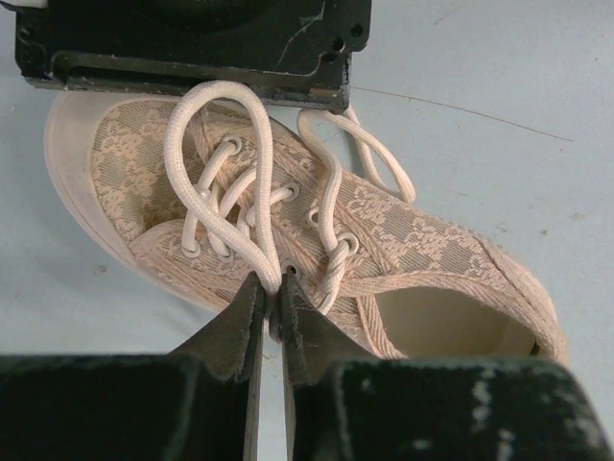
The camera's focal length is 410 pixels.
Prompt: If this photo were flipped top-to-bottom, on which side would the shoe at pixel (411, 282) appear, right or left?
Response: right

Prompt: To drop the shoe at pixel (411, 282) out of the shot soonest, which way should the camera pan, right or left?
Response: left

